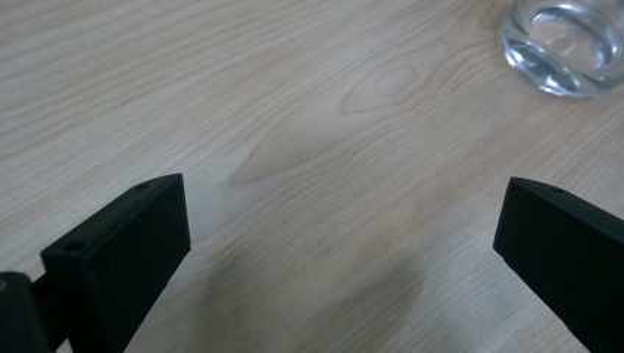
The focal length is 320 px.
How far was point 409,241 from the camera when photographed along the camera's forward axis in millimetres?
122

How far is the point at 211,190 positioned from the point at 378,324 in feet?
0.256

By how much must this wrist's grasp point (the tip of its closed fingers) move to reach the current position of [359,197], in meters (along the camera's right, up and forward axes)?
(0.009, -0.002, 0.015)

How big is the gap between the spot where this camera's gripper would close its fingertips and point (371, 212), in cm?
2.0

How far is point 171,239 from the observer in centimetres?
7.9

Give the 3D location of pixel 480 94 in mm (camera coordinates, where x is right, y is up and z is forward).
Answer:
(82, 39, 154)

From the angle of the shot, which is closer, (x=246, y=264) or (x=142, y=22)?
(x=246, y=264)

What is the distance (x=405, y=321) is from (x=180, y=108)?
0.401 feet

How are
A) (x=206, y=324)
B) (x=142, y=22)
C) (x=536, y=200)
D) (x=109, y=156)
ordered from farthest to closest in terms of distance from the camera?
1. (x=142, y=22)
2. (x=109, y=156)
3. (x=206, y=324)
4. (x=536, y=200)

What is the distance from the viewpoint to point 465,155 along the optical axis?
0.458ft

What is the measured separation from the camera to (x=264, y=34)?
6.15 inches

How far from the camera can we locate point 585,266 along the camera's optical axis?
65 millimetres

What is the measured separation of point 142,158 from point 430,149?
120 millimetres

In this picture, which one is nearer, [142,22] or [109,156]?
[109,156]

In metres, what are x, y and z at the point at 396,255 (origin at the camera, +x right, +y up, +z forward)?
(0.032, -0.030, 0.119)

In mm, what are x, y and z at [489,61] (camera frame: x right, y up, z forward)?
(92, 59, 163)

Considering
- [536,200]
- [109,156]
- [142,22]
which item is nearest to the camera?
[536,200]

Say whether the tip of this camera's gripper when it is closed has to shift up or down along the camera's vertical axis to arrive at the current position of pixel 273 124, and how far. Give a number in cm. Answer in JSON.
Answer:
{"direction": "up", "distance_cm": 2.9}

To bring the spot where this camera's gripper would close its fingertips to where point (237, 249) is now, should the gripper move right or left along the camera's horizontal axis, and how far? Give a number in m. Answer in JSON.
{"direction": "left", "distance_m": 0.037}

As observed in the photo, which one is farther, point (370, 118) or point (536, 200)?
point (370, 118)

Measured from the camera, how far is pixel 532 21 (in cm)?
16.8

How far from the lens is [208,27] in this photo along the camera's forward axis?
0.155m

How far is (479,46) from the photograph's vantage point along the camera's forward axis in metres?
0.166

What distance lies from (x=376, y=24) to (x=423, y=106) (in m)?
0.053

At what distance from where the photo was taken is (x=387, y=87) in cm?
15.0

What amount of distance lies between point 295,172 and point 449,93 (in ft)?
0.281
